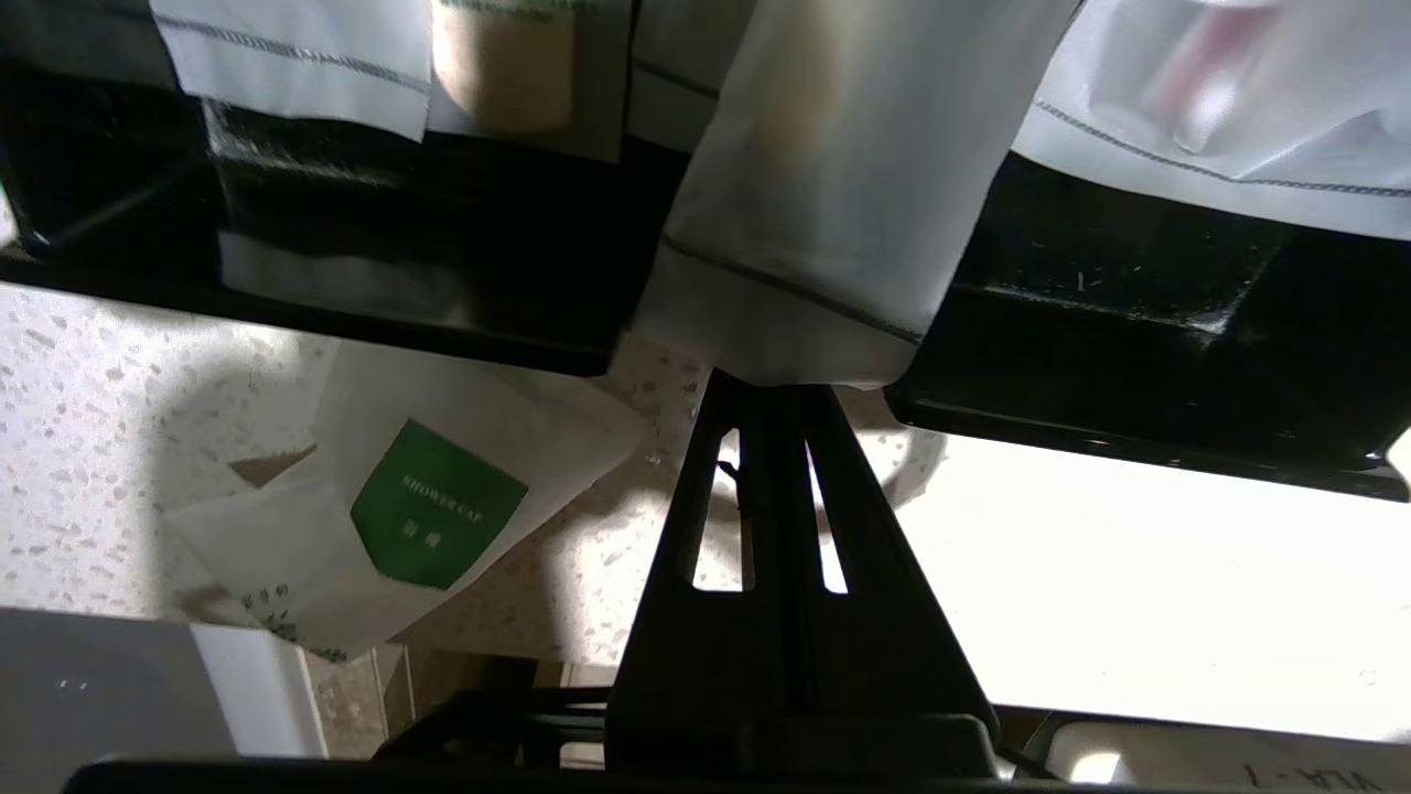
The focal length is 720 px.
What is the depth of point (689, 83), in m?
0.114
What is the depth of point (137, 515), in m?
0.191
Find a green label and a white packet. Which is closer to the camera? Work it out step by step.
Green label: at (438, 500), depth ≈ 14.6 cm
White packet: at (305, 58), depth ≈ 11.2 cm
Depths: 11.2 < 14.6
Closer to the camera: white packet
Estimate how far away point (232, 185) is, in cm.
12.2
